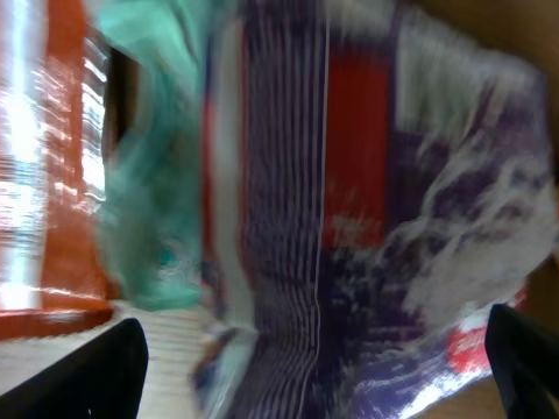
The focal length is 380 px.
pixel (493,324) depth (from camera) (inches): 3.5
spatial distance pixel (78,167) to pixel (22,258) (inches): 1.4
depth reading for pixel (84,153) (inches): 5.0
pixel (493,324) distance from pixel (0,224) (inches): 5.9
